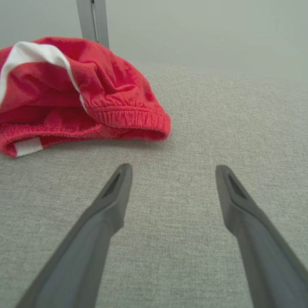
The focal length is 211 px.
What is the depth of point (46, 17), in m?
0.572
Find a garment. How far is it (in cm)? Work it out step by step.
Pixel: (63, 86)
Edge pixels: (19, 41), (32, 152)
Apparent span = √((32 - 19)² + (152 - 41)²) = 112 px
Actual span ≈ 8.6 cm
Depth = focal length · actual span / apparent span = 211 · 8.6 / 112 = 16.2 cm
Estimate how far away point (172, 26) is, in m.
0.577
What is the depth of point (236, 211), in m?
0.079
